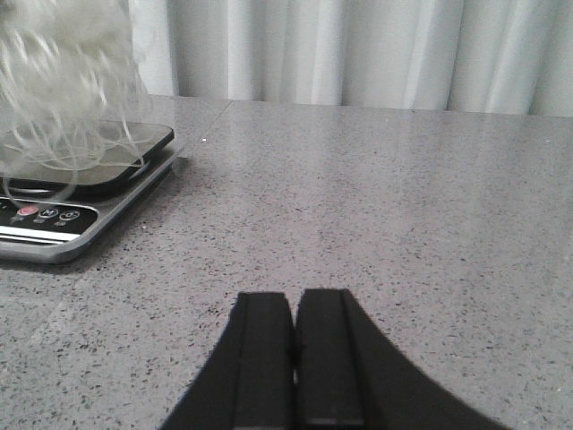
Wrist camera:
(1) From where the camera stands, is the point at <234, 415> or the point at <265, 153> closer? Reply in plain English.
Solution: Comparing how far the point at <234, 415> and the point at <265, 153> are from the camera, the nearer is the point at <234, 415>.
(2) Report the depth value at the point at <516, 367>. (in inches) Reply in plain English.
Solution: The picture puts the point at <516, 367> at a depth of 8.5 in.
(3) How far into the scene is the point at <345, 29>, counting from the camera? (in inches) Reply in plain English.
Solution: Seen from the camera, the point at <345, 29> lies at a depth of 25.3 in.
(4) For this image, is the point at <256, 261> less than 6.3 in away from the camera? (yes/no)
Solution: No
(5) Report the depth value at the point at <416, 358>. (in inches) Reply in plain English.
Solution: The point at <416, 358> sits 8.6 in from the camera.
